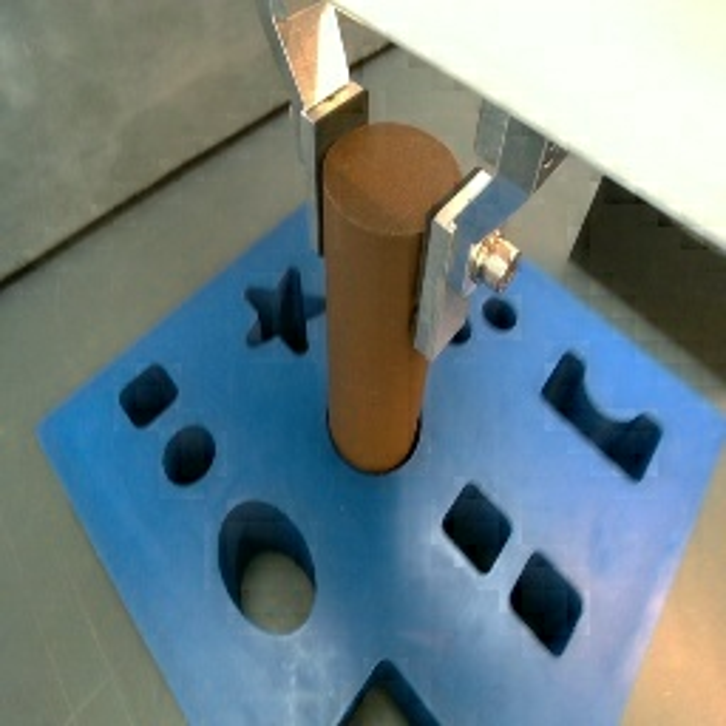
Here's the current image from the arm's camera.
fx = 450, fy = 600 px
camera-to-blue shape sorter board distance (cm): 17.5
